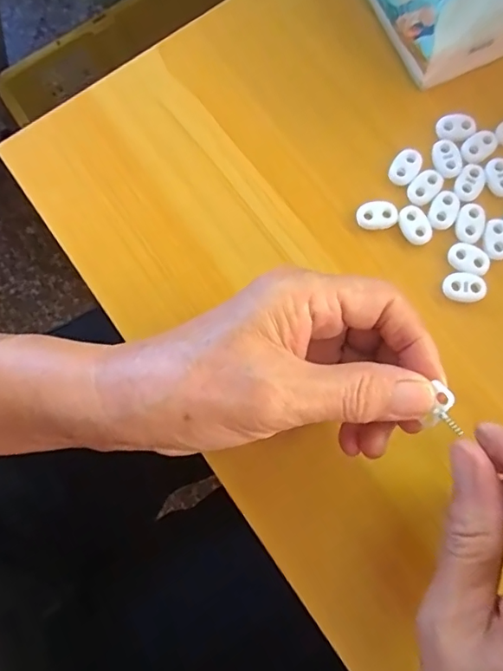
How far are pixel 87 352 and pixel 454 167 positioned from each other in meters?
0.211

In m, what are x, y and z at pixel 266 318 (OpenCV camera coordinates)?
(0.006, -0.007, 0.195)

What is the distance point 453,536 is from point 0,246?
0.881 m

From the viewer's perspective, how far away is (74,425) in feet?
0.698

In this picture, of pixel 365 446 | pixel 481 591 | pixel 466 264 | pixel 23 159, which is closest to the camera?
pixel 481 591

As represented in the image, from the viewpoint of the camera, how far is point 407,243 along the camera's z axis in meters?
0.266

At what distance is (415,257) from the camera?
266 millimetres

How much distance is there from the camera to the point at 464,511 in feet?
0.595

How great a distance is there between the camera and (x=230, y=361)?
19.0 cm

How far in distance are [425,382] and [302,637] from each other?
0.262 metres

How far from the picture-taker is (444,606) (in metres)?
0.179

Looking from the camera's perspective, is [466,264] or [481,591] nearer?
[481,591]

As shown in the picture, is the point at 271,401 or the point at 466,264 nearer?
the point at 271,401

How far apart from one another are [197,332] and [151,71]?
18.7 centimetres

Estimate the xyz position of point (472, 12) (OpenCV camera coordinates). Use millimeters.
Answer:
(109, -160, 222)

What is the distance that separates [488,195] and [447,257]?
0.043m

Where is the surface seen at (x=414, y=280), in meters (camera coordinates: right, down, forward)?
(0.090, -0.031, 0.266)

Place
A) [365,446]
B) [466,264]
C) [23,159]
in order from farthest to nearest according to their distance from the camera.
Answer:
[23,159] → [466,264] → [365,446]

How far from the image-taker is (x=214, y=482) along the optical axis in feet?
1.563

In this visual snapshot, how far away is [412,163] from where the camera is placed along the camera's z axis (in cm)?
26.6

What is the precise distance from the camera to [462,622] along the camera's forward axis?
174mm

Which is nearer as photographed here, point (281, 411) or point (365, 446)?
point (281, 411)

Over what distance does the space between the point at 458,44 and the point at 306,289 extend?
0.169 metres
